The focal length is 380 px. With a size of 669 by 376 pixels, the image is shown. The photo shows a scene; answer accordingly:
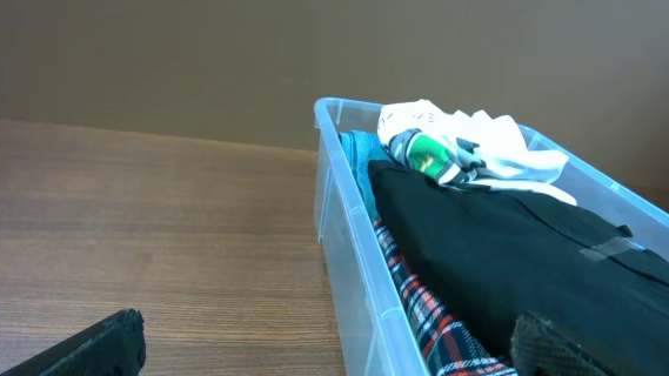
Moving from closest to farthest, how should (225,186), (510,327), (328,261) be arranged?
(510,327) < (328,261) < (225,186)

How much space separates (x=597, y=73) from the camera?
63.2 cm

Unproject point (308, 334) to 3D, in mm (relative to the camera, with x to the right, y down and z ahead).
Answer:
(-21, 119, 308)

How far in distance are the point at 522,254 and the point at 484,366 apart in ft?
0.23

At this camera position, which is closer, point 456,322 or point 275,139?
point 456,322

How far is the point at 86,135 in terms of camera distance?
0.54 m

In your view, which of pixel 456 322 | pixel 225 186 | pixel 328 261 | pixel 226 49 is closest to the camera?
pixel 456 322

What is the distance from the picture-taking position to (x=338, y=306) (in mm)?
332

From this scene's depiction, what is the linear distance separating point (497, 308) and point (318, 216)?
0.26 m

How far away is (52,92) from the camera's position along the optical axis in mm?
540

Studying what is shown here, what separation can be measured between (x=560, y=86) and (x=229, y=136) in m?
0.55

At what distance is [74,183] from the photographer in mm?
433

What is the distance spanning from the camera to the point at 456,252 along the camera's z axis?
24.1 cm

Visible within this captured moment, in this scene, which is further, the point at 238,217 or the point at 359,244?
the point at 238,217

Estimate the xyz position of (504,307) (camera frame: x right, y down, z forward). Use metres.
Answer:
(0.092, 0.065, 0.205)

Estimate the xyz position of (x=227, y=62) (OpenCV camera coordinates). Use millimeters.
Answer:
(-155, -181, 552)

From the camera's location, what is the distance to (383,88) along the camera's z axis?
1.970ft

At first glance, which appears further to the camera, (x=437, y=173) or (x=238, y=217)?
(x=238, y=217)

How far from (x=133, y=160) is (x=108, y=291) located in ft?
0.80

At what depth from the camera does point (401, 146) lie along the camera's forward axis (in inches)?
14.47

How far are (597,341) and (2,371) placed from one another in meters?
0.34

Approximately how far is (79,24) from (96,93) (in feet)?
0.31

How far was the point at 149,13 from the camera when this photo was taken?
0.51 meters
